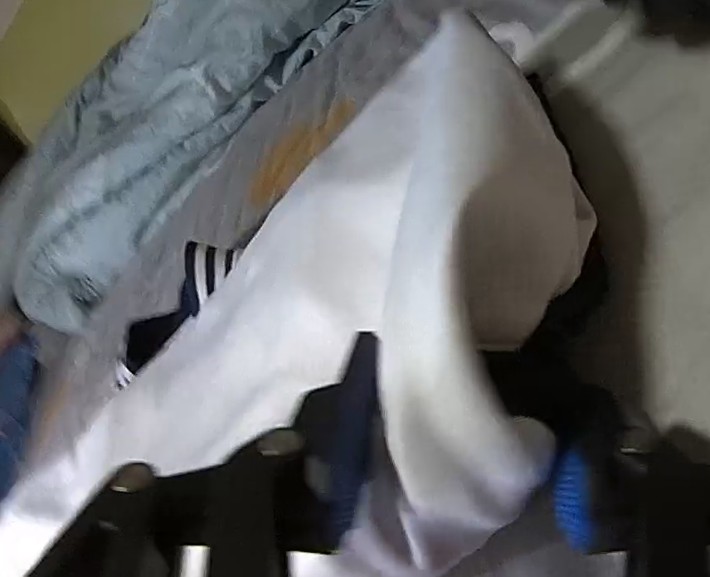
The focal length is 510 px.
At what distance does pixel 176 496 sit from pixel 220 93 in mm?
607

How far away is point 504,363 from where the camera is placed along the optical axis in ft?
0.32

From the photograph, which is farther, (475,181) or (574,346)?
(574,346)

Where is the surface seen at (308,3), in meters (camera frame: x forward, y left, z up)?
(0.535, 0.067, 0.330)

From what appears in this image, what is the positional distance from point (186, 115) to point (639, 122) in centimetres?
59.0

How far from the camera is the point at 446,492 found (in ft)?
0.29

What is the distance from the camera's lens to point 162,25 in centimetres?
63.2

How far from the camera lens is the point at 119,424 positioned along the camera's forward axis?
26.5 centimetres

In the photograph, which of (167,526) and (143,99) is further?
(143,99)

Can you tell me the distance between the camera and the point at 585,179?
0.495 feet

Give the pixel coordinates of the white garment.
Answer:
[444,168]

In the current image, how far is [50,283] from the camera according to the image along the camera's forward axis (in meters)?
0.76

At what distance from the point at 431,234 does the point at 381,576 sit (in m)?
0.08

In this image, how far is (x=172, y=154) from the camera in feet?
2.13

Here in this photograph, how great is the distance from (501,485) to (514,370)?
0.90 inches

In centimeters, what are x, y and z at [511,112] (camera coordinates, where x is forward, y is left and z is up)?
(11.0, -3.6, 4.1)

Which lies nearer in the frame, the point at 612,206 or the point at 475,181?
the point at 475,181

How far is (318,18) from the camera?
56.8cm
